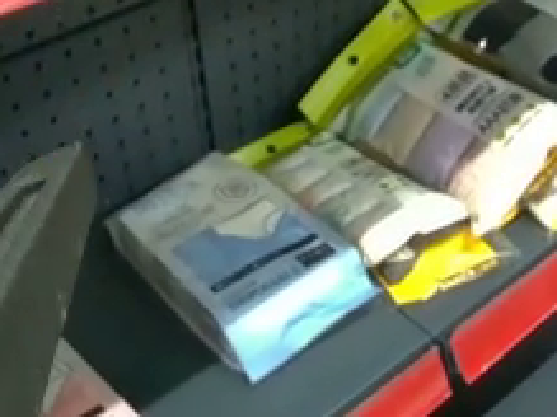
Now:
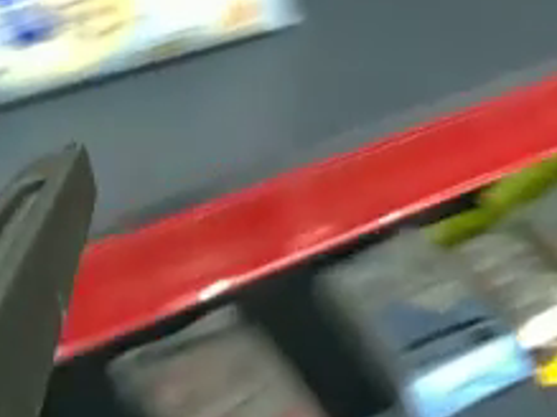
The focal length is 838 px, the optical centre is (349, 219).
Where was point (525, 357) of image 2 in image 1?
[369, 274]
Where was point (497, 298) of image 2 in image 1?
[326, 211]
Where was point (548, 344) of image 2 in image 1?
[393, 256]
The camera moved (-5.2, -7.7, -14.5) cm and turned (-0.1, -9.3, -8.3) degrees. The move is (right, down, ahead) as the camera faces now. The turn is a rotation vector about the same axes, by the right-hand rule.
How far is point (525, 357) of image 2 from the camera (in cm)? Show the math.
Match in image 1: (369, 274)
Lens distortion: small
Without the rotation = (369, 274) rotated by (0.1, 9.3, 8.3) degrees = (498, 286)
Shift in y = 286 - 357 = -71 px
Pixels from centre = 286 - 219 = 67 px
Depth = (focal length * move down - pixels from centre * move ahead) / shift = (838 * (-7.7) - 67 * (-14.5)) / (-71) = (-6452.6 - (-971.5)) / (-71) = -5481.1 / (-71) = 77.2 cm
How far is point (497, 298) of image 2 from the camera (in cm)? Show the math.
Match in image 1: (326, 211)
Lens distortion: small
Without the rotation = (326, 211) rotated by (0.1, 9.3, 8.3) degrees = (464, 216)
Shift in y = 216 - 298 = -82 px
Pixels from centre = 216 - 219 = -3 px
Depth = (focal length * move down - pixels from centre * move ahead) / shift = (838 * (-7.7) - (-3) * (-14.5)) / (-82) = (-6452.6 - 43.5) / (-82) = -6496.1 / (-82) = 79.2 cm
